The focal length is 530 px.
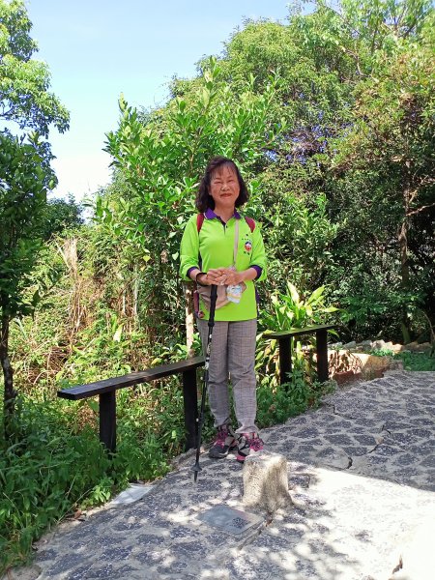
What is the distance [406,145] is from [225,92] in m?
3.62

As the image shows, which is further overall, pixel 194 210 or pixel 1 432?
pixel 194 210

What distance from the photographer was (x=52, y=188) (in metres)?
3.39

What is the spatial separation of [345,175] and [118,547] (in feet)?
26.0

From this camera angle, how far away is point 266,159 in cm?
954

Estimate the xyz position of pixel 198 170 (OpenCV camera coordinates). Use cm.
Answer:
(-19, -118, 526)

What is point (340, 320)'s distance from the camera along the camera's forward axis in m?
8.55

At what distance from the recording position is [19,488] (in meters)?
2.86

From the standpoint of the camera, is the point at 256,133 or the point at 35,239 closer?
the point at 35,239

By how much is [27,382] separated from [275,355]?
9.24 ft

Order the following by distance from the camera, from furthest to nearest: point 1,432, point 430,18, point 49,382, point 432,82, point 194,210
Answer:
1. point 430,18
2. point 432,82
3. point 49,382
4. point 194,210
5. point 1,432

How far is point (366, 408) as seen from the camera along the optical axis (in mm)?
5137

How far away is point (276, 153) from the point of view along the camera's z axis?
32.1 feet

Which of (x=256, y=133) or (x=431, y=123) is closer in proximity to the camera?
(x=256, y=133)

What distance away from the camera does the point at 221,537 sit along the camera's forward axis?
257cm

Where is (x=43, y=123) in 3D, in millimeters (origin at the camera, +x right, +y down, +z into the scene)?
(-5148, -4948, 15750)

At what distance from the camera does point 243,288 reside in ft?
11.5

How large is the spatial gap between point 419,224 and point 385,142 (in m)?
1.84

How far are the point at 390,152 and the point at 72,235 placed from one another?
15.9 feet

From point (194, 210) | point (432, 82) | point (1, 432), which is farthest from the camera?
point (432, 82)

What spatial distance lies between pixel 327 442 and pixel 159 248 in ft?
8.19

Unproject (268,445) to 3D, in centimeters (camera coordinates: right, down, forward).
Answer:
(39, 120, 411)

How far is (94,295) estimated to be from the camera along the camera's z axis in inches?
262
